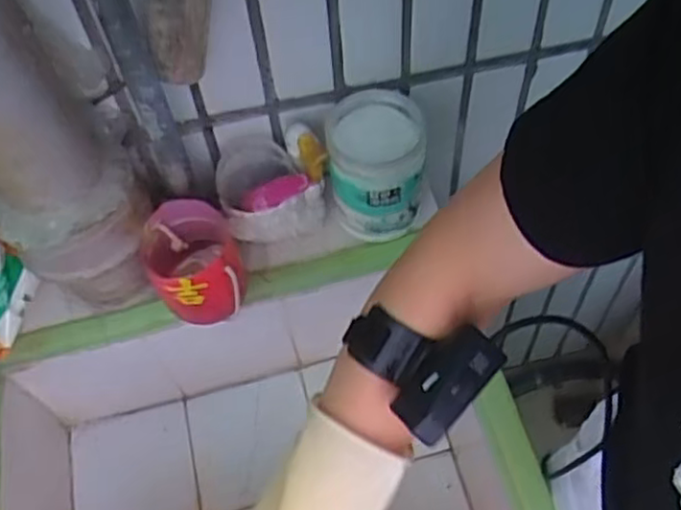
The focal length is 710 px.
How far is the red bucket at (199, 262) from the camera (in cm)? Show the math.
Endpoints: (193, 199), (193, 324)
Real size ≈ 13.1 cm
Size in pixels = 324 − 199 = 125 px
Distance from the camera = focal length × real size ÷ size in pixels = 710 × 13.1 ÷ 125 = 74.4 cm
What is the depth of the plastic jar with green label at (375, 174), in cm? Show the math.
Endpoints: (370, 89), (387, 240)
Real size ≈ 16.7 cm
Size in pixels = √((387 − 370)² + (240 − 89)²) = 152 px
Distance from the camera = focal length × real size ÷ size in pixels = 710 × 16.7 ÷ 152 = 78.0 cm
